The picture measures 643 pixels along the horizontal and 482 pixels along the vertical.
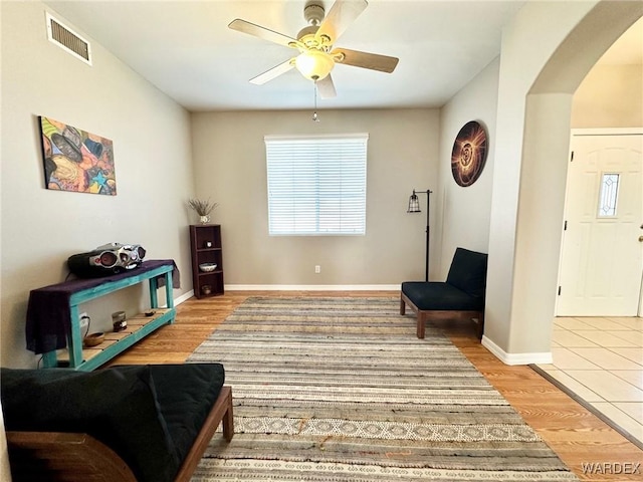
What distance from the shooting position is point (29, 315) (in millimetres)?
1703

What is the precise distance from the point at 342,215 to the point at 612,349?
3.16m

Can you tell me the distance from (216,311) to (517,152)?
350 centimetres

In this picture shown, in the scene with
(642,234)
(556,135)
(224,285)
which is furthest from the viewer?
(224,285)

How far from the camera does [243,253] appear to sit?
419 centimetres

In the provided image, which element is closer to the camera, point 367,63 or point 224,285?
point 367,63

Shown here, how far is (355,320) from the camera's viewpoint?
3029 mm

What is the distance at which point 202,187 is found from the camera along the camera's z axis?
162 inches

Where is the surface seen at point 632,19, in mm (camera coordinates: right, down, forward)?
(1774, -1264, 1505)

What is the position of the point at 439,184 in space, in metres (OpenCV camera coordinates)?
(1.75, -0.84, 3.90)

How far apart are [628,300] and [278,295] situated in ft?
13.9

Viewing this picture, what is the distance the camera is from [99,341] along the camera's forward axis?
2.12m

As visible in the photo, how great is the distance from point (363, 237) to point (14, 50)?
376cm

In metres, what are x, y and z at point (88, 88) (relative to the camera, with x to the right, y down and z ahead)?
(-2.01, -1.31, 2.28)

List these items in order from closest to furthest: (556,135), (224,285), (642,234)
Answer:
(556,135) < (642,234) < (224,285)

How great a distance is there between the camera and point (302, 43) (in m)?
1.78

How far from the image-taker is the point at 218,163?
13.3 ft

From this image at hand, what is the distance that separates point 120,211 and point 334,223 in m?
2.65

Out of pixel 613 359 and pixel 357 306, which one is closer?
pixel 613 359

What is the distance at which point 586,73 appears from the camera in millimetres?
1822

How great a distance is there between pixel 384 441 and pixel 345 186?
3232 millimetres

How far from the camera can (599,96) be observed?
9.05 ft

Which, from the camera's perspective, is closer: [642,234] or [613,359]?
[613,359]
